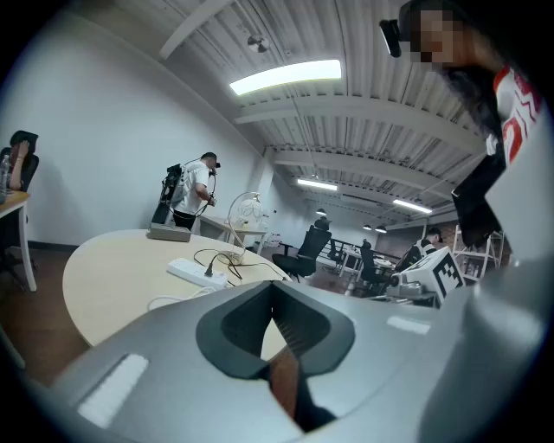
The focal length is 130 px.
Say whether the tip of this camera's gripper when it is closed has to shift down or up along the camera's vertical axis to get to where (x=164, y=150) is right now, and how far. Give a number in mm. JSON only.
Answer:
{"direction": "up", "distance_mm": 1011}

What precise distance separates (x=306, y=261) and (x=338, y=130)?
2431mm

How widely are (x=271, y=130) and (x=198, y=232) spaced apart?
270.7 cm

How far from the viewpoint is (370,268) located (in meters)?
2.361

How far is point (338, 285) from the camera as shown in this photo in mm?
2698

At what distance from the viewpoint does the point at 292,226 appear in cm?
498.9

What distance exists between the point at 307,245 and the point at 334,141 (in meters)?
2.313

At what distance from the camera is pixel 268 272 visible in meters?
0.652

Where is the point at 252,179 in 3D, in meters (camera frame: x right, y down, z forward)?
(-0.592, -1.066, 3.312)

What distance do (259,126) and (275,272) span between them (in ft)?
10.240

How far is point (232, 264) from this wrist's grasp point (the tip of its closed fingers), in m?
0.569

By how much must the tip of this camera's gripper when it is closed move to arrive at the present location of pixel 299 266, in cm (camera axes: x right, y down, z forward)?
(32.9, 57.0, 157.8)

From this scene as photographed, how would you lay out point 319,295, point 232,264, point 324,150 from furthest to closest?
1. point 324,150
2. point 232,264
3. point 319,295

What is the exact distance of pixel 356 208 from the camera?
4339 mm

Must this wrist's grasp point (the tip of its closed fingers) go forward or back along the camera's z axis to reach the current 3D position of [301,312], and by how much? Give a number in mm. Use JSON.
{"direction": "back", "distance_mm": 45}

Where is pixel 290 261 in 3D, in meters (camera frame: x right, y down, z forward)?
(0.217, 0.585, 1.770)

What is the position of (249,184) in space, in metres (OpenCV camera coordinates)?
(-0.651, -0.916, 3.279)

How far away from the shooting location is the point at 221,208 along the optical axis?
2.599 metres

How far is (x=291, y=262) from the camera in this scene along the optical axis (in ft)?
5.711

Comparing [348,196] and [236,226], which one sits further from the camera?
[348,196]

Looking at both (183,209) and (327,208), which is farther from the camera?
(327,208)

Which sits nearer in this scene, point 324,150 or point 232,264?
point 232,264

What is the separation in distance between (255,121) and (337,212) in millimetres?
3992

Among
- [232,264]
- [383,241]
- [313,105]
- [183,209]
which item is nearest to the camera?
[232,264]

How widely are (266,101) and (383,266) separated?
4193 mm

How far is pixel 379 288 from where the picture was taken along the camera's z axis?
2.340m

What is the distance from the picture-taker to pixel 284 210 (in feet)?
16.879
